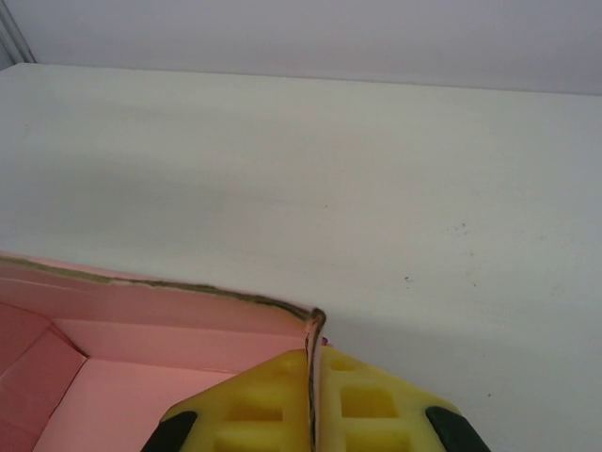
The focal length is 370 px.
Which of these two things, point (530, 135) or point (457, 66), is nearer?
point (530, 135)

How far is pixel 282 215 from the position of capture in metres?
0.303

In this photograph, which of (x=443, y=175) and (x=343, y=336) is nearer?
(x=343, y=336)

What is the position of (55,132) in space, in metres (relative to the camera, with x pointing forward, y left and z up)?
(0.435, 0.297, 0.111)

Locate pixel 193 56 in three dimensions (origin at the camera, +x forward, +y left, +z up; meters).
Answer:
(0.560, 0.169, 0.260)

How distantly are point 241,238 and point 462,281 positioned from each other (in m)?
0.162

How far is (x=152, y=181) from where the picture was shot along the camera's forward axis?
1.142 ft

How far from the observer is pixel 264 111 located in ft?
1.456

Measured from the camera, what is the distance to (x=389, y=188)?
321mm

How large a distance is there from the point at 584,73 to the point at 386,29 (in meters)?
0.239

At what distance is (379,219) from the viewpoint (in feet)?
0.961

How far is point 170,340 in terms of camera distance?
0.186m

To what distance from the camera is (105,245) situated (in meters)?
0.287

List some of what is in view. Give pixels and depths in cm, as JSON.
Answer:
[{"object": "table", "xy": [377, 169], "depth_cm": 34.2}, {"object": "box", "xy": [140, 348], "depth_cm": 19.5}]

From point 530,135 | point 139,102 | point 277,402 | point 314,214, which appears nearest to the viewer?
point 277,402

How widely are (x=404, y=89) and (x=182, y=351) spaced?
1.343 feet

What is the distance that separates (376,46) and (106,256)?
41.2 cm

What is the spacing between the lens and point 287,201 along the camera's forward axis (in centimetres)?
31.6
